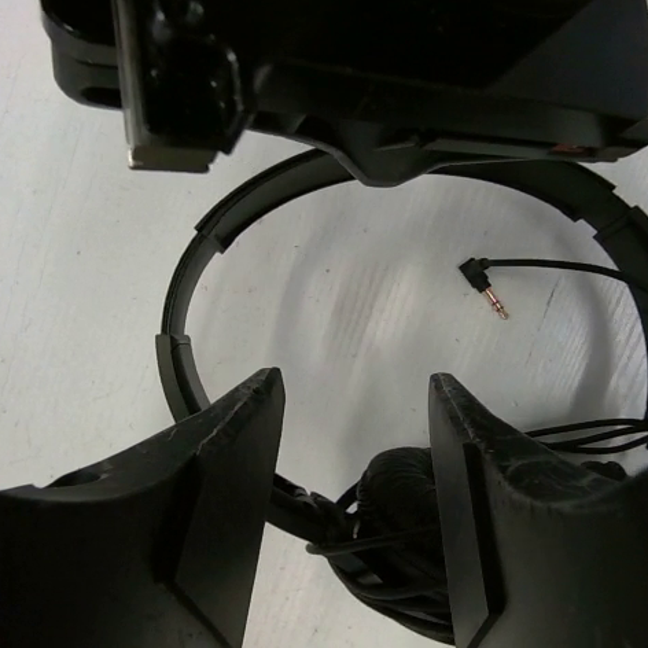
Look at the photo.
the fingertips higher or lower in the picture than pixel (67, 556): higher
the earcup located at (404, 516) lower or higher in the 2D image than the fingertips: lower
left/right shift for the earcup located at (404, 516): right: 16 mm
